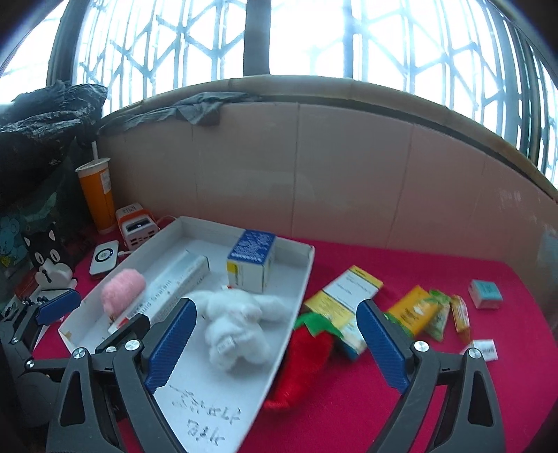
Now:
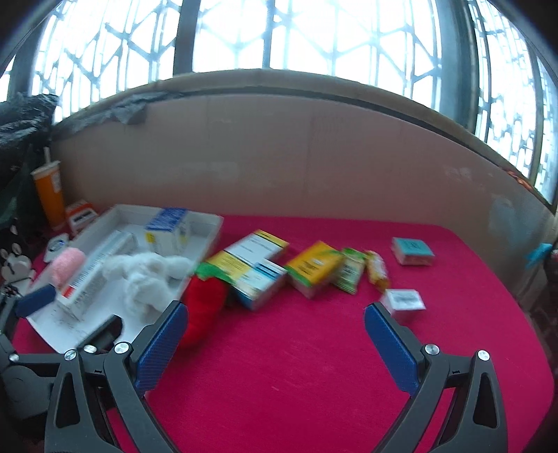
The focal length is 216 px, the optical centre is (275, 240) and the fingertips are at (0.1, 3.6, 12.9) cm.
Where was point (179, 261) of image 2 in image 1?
[270, 301]
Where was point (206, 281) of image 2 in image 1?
[317, 336]
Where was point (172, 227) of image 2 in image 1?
[260, 258]
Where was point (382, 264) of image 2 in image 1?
[466, 310]
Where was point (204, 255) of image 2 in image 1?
[303, 297]
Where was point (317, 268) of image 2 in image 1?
[417, 318]
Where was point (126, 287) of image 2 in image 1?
[211, 336]
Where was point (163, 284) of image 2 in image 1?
[260, 336]
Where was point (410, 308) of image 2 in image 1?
[488, 358]
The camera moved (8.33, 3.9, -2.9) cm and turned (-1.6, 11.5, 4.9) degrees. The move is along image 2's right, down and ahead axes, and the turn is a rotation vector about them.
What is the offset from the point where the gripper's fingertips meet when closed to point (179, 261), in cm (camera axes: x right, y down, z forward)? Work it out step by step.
Match in image 1: (270, 301)
Lens distortion: too large to triangulate
Estimated depth: about 26.8 cm
Right of the camera: about -13.0 cm
Down from the camera: about 2.8 cm
Offset = (right, down, depth) - fingertips = (-13.0, 2.8, 26.8) - (0.1, 3.6, 12.9) = (-13.1, -0.8, 13.9) cm
Is that point where the fingertips would close? no
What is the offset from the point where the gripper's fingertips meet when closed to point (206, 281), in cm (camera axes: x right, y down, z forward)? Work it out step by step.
Match in image 1: (317, 336)
Lens distortion: too large to triangulate
Estimated depth: about 22.2 cm
Right of the camera: about -7.5 cm
Down from the camera: about 4.4 cm
Offset = (right, down, depth) - fingertips = (-7.5, 4.4, 22.2) - (0.1, 3.6, 12.9) = (-7.6, 0.8, 9.3) cm
Is that point where the fingertips would close? no
